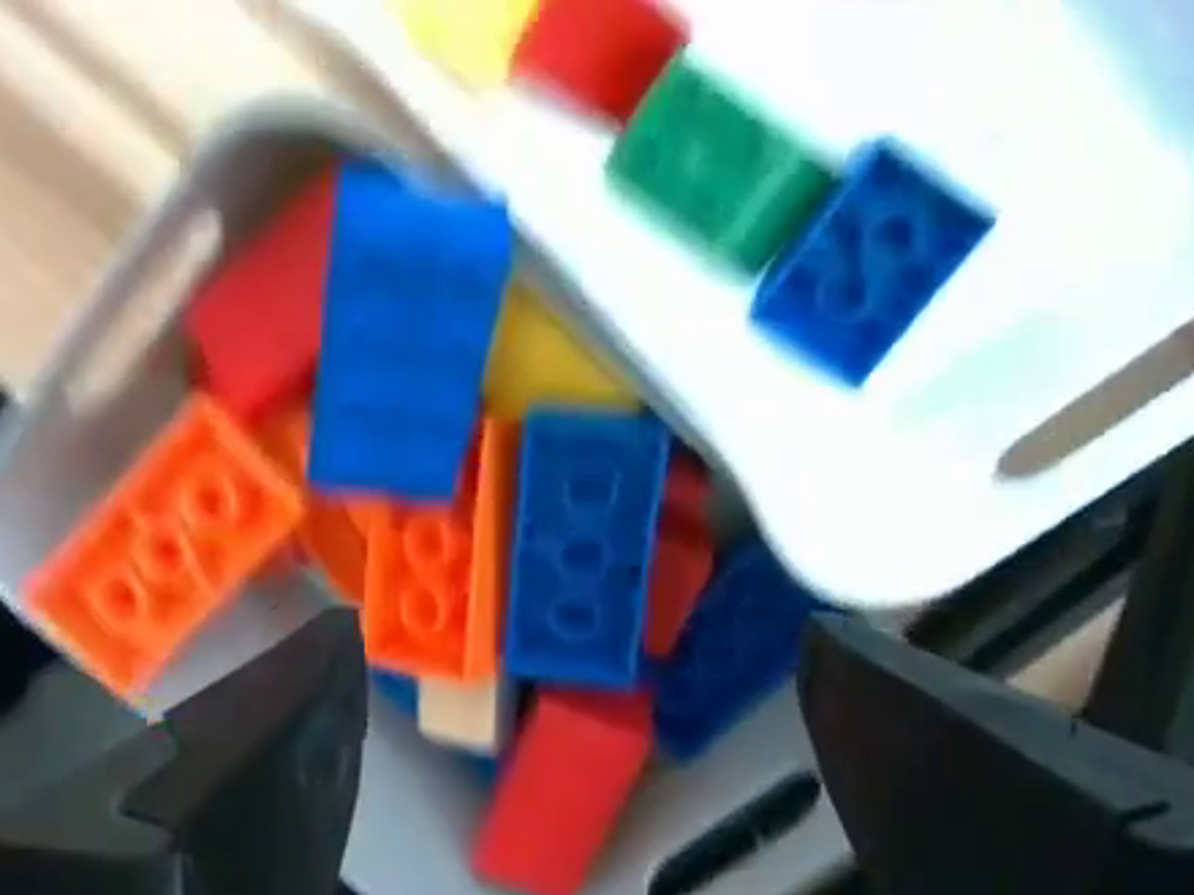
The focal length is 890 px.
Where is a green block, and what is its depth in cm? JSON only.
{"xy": [713, 153], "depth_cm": 20.4}
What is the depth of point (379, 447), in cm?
18.2
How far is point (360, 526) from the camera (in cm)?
22.6
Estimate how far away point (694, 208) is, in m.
0.21
